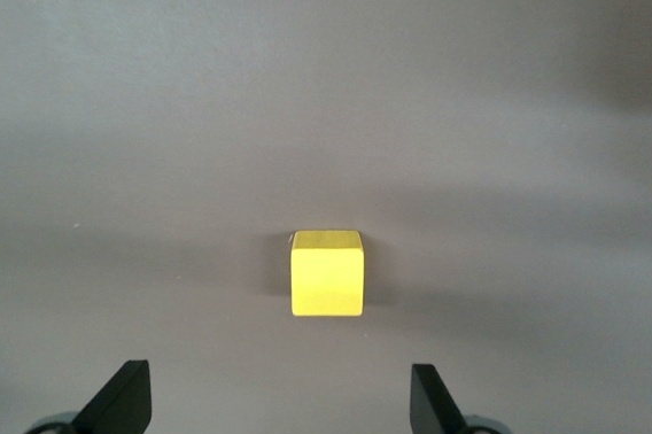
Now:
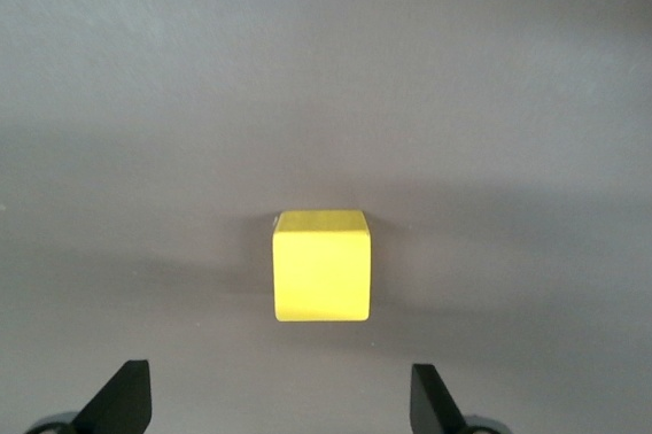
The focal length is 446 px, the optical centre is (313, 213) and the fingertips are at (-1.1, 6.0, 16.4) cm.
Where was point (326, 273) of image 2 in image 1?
[331, 279]
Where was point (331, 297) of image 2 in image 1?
[334, 298]
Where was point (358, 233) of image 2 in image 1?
[355, 250]
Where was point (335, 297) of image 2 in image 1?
[337, 300]
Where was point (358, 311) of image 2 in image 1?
[354, 309]
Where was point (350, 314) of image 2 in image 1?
[348, 311]
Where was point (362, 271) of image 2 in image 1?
[357, 279]
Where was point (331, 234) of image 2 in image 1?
[334, 250]
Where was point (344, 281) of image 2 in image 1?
[344, 286]
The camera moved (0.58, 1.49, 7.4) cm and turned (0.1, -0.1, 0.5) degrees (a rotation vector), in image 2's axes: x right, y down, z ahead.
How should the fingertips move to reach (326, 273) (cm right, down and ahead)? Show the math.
Match in image 1: (331, 279)
Lens distortion: small
Without the rotation = (331, 279) rotated by (-0.1, 0.1, -0.5) degrees = (332, 280)
Parallax in y = 280 - 273 = 7 px, too small to triangulate
Estimated depth: about 22.7 cm
Right of the camera = (x - centre x) * depth / focal length = (326 - 313) * 22.7 / 446 = 0.7 cm
Down from the camera = (y - centre y) * depth / focal length = (273 - 213) * 22.7 / 446 = 3.1 cm
From the fingertips = (right, down, depth) - fingertips = (0.7, 3.1, 22.7) - (-1.1, 6.0, 16.4) = (1.8, -2.9, 6.3) cm
Between the fingers? no
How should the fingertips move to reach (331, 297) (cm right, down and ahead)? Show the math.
Match in image 1: (334, 298)
Lens distortion: small
Without the rotation = (334, 298) rotated by (-0.1, 0.1, -0.5) degrees = (336, 299)
Parallax in x = 336 - 331 = 5 px, too small to triangulate
Estimated depth: about 23.0 cm
Right of the camera = (x - centre x) * depth / focal length = (331 - 313) * 23.0 / 446 = 0.9 cm
Down from the camera = (y - centre y) * depth / focal length = (297 - 213) * 23.0 / 446 = 4.3 cm
From the fingertips = (right, down, depth) - fingertips = (0.9, 4.3, 23.0) - (-1.1, 6.0, 16.4) = (2.0, -1.7, 6.6) cm
Between the fingers? no
